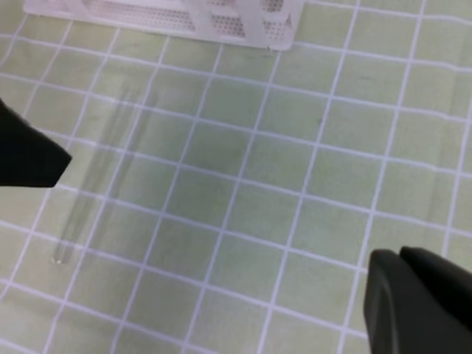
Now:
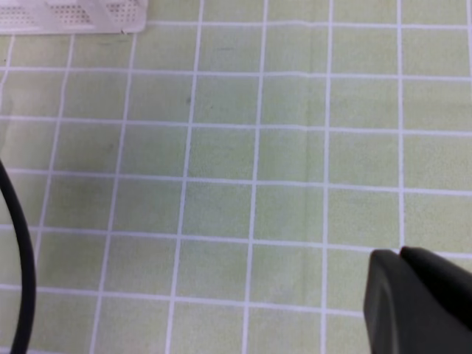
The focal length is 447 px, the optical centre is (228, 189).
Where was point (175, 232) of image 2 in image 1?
[284, 244]
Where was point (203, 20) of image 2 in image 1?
[348, 48]
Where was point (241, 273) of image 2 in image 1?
[344, 298]
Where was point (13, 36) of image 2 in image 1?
[168, 37]
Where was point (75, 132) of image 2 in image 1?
[208, 132]
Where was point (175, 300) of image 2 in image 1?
[273, 308]
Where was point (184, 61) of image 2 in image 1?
[321, 84]
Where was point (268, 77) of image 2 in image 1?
[405, 112]
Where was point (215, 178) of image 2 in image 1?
[333, 200]
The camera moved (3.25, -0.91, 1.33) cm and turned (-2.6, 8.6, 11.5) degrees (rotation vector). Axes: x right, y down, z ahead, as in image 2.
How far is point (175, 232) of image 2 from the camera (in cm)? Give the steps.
Match in image 1: (284, 244)
Lens distortion: small
Without the rotation = (284, 244) rotated by (2.6, -8.6, -11.5) degrees = (225, 218)
Parallax in x = 225 - 175 = 50 px
Pixels from centre = 225 - 228 = -3 px
Depth = (focal length * move right - pixels from centre * move ahead) / parallax = (447 * 3.25 - (-3) * 1.33) / 50 = (1452.75 - (-3.99)) / 50 = 1456.74 / 50 = 29.1 cm
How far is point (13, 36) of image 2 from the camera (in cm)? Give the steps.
Match in image 1: (168, 37)
Lens distortion: small
Without the rotation = (168, 37) rotated by (2.6, -8.6, -11.5) degrees = (63, 31)
Parallax in x = 63 - 13 = 50 px
Pixels from centre = 63 - 228 = -165 px
Depth = (focal length * move right - pixels from centre * move ahead) / parallax = (447 * 3.25 - (-165) * 1.33) / 50 = (1452.75 - (-219.45)) / 50 = 1672.2 / 50 = 33.4 cm
